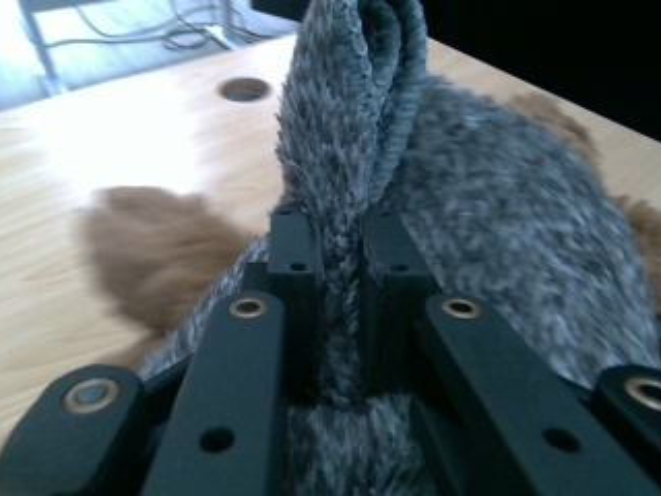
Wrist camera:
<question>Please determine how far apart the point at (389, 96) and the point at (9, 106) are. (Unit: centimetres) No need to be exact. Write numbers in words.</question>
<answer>one hundred eighty centimetres</answer>
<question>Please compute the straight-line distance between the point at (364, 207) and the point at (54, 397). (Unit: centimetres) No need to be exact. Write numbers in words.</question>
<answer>seven centimetres</answer>
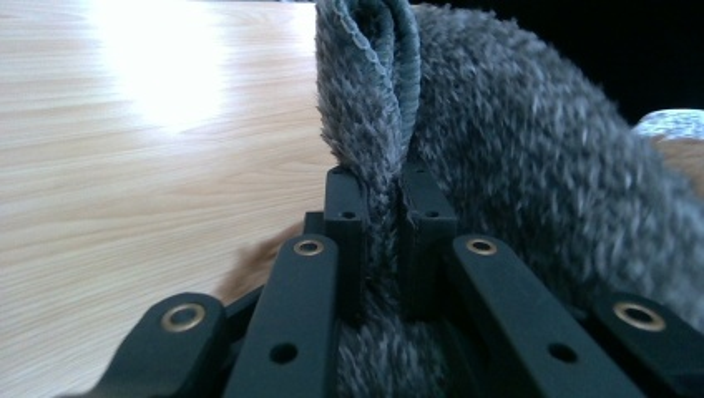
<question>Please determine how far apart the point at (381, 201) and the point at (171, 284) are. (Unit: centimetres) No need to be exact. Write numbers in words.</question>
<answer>fifteen centimetres</answer>
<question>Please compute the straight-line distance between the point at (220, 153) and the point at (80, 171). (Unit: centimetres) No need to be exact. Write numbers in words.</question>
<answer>nine centimetres</answer>
